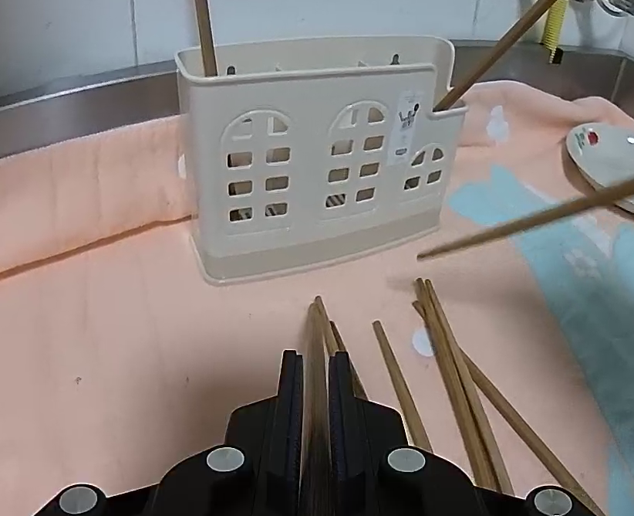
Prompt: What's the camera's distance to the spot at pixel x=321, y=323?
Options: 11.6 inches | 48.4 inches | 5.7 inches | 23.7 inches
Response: 11.6 inches

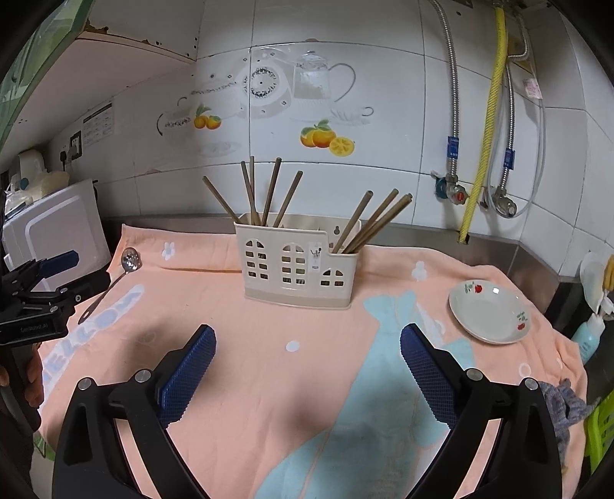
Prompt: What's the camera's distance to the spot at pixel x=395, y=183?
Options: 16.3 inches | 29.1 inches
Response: 16.3 inches

